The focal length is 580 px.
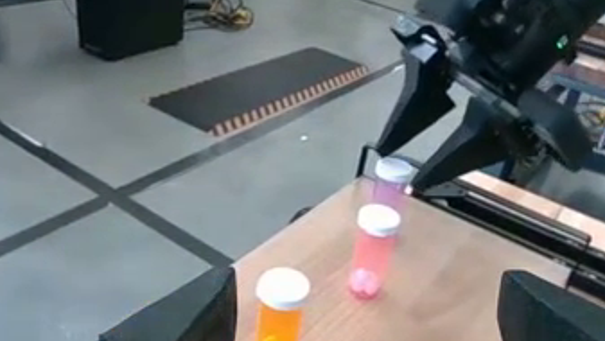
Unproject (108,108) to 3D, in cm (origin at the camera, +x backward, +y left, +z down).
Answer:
(-280.8, 91.7, -29.0)

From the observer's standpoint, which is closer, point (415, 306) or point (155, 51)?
point (415, 306)

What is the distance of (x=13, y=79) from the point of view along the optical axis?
2.936 meters

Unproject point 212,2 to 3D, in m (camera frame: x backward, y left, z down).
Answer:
(-4.261, 0.641, -1.201)

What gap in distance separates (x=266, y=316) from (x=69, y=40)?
3557 millimetres

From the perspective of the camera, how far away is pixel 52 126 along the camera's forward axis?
8.468 ft

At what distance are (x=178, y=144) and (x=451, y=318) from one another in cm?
231.3

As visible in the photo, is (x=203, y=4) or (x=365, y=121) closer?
(x=365, y=121)

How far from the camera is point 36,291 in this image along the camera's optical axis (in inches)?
67.23

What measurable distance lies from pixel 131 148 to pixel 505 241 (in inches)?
87.82

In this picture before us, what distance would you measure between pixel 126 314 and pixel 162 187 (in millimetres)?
703

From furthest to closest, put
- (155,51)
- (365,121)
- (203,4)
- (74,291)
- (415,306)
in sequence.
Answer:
(203,4)
(155,51)
(365,121)
(74,291)
(415,306)

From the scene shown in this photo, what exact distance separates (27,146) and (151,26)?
51.43 inches

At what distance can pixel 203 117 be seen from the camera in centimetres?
286.4

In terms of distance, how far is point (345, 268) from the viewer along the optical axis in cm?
41.7

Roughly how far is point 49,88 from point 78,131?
1.596ft

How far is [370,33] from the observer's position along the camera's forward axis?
4.428m

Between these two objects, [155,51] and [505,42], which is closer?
[505,42]

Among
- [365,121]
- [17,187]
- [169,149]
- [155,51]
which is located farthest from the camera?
[155,51]

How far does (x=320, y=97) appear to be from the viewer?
324.5cm

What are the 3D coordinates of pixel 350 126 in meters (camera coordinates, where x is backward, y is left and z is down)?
(-2.964, -0.248, -0.220)

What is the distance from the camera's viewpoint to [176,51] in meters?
3.594

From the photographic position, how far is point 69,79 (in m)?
3.031
